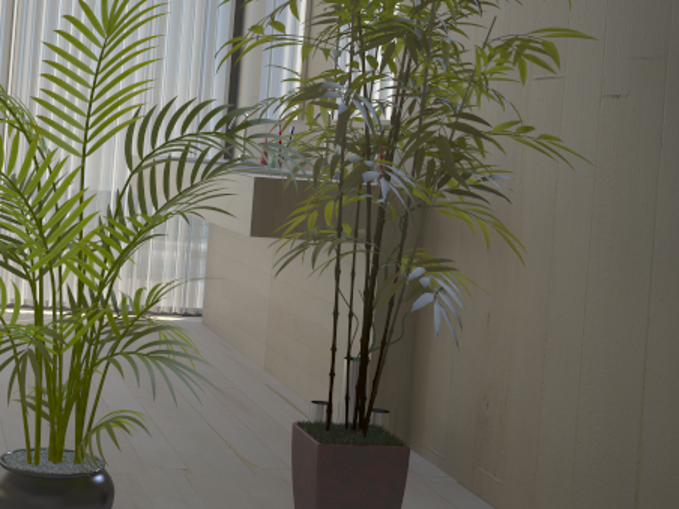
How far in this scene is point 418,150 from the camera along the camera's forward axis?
108 inches

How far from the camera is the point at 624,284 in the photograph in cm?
294

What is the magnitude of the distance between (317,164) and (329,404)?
512 mm

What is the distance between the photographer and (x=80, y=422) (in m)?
2.65

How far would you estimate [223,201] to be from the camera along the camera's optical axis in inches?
167

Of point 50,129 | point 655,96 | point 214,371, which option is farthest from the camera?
point 50,129

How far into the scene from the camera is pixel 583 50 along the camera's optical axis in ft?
10.3

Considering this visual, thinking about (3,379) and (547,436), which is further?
(3,379)

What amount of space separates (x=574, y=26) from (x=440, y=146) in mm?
836

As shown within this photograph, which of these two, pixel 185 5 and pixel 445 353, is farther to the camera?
pixel 185 5

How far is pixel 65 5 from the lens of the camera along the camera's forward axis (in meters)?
6.09

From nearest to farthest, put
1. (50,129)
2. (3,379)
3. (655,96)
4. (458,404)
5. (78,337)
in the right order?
1. (78,337)
2. (655,96)
3. (458,404)
4. (3,379)
5. (50,129)

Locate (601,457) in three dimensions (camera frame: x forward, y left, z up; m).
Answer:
(3.01, -0.56, -0.43)

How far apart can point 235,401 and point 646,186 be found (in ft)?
6.69

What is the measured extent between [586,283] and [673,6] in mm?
661

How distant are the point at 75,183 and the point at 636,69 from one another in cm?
378

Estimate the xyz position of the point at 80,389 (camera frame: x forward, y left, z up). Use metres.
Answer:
(2.64, 0.52, -0.27)

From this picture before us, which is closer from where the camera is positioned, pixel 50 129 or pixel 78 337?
pixel 78 337

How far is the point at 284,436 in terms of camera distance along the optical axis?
407cm

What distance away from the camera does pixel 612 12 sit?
9.91 feet

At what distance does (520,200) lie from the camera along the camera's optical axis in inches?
135

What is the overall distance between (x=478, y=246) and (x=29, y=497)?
156cm

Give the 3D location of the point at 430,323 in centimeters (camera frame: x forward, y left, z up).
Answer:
(397, -26, -20)
